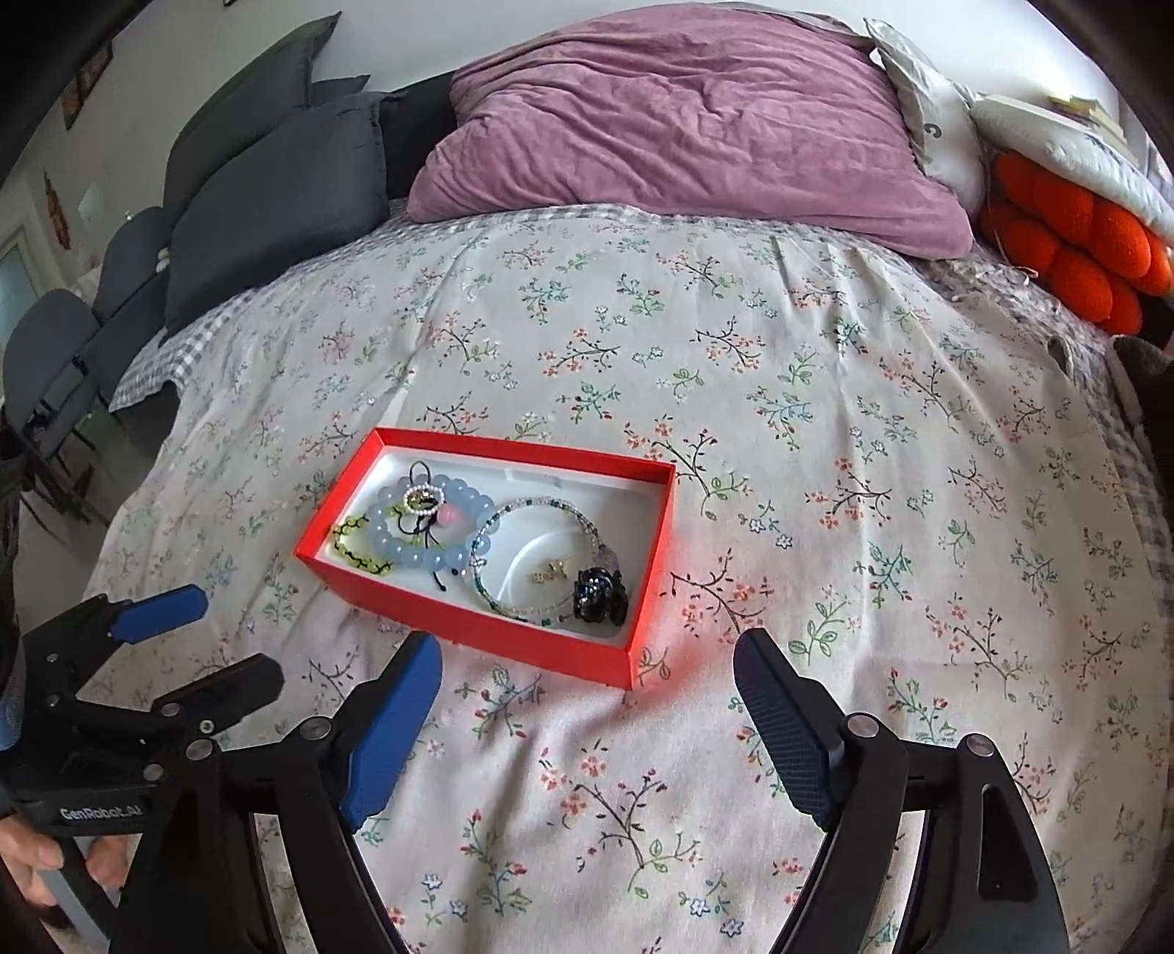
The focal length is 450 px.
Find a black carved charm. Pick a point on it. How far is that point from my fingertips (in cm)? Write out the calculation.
Where the fingertips would meet: at (593, 640), depth: about 12.9 cm
Black carved charm: at (599, 595), depth: about 17.7 cm
Forward = object depth - fingertip depth = 17.7 - 12.9 = 4.8 cm
Right of the fingertips: about 0.3 cm
Down from the fingertips: about -0.5 cm
Straight-line distance = sqrt(forward^2 + right^2 + down^2) = sqrt(4.8^2 + 0.3^2 + (-0.5)^2) = 4.8 cm
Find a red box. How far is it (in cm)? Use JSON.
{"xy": [470, 632], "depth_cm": 19.6}
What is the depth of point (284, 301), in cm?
47.5
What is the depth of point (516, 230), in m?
0.420
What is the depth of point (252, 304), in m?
0.518
